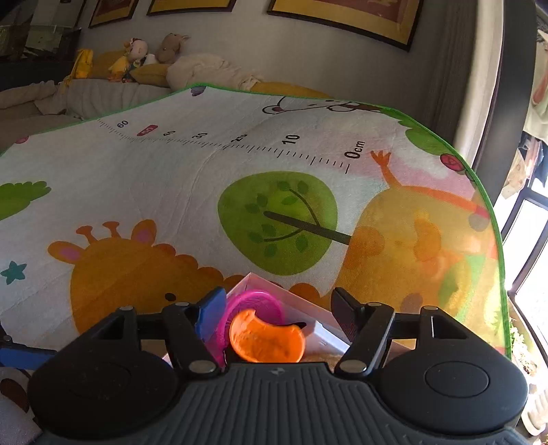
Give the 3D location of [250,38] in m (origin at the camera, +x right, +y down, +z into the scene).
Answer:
(-0.142, -0.939, 0.979)

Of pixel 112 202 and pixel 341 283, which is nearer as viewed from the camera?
pixel 341 283

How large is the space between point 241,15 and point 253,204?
4.041ft

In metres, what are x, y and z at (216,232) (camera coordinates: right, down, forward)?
(-0.087, 0.003, 0.349)

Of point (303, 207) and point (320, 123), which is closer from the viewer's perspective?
point (303, 207)

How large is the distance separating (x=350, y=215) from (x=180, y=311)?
25.4 cm

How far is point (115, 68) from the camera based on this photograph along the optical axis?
1.06m

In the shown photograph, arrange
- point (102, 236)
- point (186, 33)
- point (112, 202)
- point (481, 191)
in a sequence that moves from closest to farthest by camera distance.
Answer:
point (481, 191) → point (102, 236) → point (112, 202) → point (186, 33)

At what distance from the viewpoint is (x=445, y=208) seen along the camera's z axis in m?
0.28

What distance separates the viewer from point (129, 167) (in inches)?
17.67

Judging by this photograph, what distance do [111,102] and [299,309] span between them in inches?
58.46

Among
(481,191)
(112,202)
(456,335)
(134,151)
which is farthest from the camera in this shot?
(134,151)

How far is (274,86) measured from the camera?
856 mm

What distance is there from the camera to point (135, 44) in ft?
3.21

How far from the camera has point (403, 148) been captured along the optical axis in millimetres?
337

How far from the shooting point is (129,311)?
81 mm

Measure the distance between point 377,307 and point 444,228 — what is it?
0.830 ft

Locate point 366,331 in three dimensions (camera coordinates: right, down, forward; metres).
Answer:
(0.028, 0.032, 0.073)

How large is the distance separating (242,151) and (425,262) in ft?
1.01

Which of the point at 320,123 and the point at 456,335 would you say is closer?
the point at 456,335

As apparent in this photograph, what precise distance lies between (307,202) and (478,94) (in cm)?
50.6

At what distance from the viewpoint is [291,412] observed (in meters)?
0.04

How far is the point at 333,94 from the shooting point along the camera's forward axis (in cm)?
98.5
